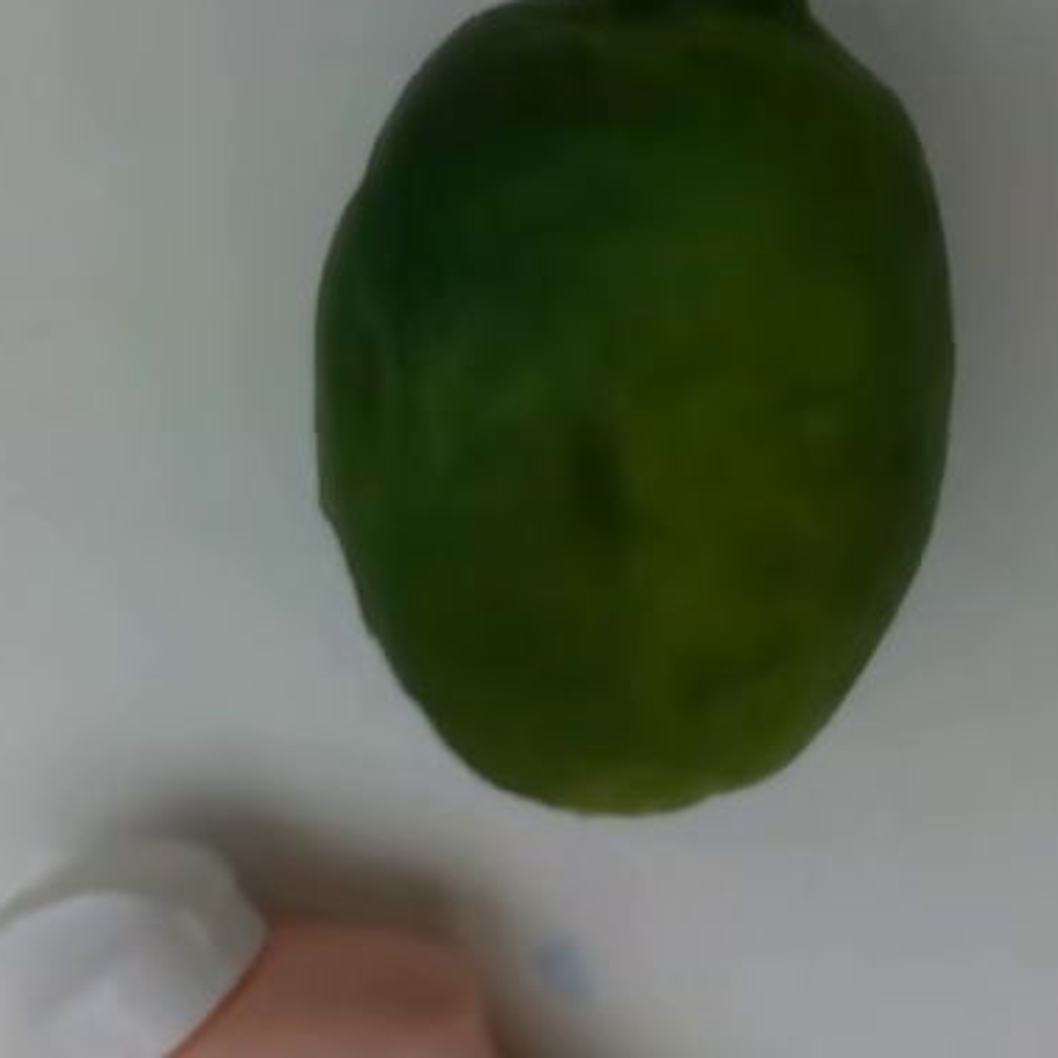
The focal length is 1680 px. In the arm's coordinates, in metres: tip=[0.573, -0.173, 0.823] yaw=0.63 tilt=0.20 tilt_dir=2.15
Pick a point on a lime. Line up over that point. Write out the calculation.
Lime: at (643, 372)
Spot straight below the gripper: (515, 624)
Gap right in the image ≈ 0.012 m
Gap up in the image ≈ 0.026 m
Image right, in the arm's axes = (cos(yaw), sin(yaw)) = (cos(0.63), sin(0.63)) = (0.808, 0.589)
Image up, in the arm's axes = (-sin(yaw), cos(yaw)) = (-0.589, 0.808)
Move = gap right · image right + gap up · image up = 0.012 · (0.808, 0.589) + 0.026 · (-0.589, 0.808) = (-0.006, 0.028) m
New position = tip + move = (0.573, -0.173) + (-0.006, 0.028) = (0.567, -0.145) m
Length of the move = √((-0.006)² + 0.028²) = 0.029 m
Lined up to begin with (within 0.02 m)? 0.029 ≥ 0.02, so no
